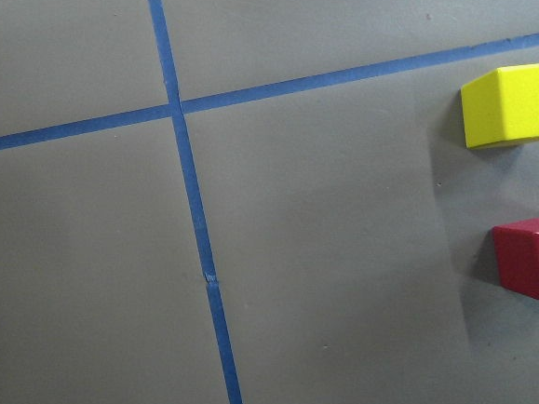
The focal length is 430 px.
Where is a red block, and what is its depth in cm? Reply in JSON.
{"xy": [515, 239], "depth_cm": 31.4}
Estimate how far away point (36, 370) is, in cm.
33.3
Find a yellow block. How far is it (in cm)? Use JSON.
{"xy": [500, 101], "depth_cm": 29.0}
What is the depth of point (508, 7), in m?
0.34
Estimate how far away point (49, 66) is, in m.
0.33
